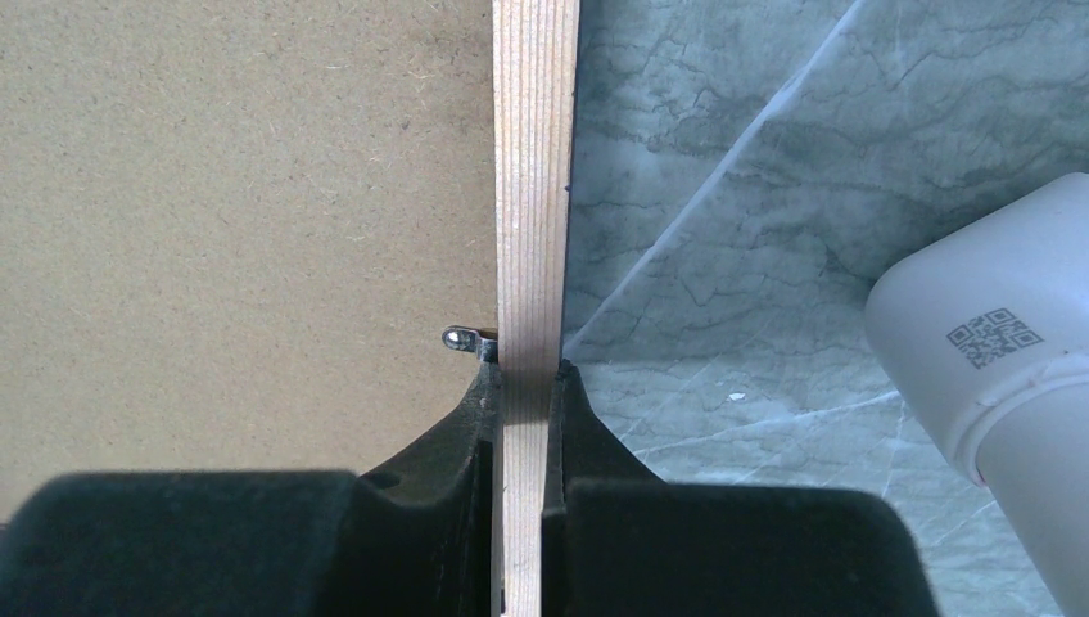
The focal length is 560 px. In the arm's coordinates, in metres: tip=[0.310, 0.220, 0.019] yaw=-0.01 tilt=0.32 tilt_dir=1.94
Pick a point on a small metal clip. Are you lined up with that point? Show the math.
Small metal clip: pixel (466, 339)
Where the gripper would land: (537, 359)
Offset right in the picture ≈ -0.018 m
Offset up in the picture ≈ 0.009 m
Picture right, in the arm's axes = (cos(yaw), sin(yaw)) = (cos(-0.01), sin(-0.01)) = (1.000, -0.010)
Picture up, in the arm's axes = (-sin(yaw), cos(yaw)) = (0.010, 1.000)
Move = offset right × picture right + offset up × picture up = -0.018 × (1.000, -0.010) + 0.009 × (0.010, 1.000) = (-0.018, 0.009) m
Goal = tip + move = (0.310, 0.220) + (-0.018, 0.009) = (0.292, 0.229) m
Length of the move = √((-0.018)² + 0.009²) = 0.02012 m
Lined up (within 0.02 m)? 0.02012 ≥ 0.02, so no
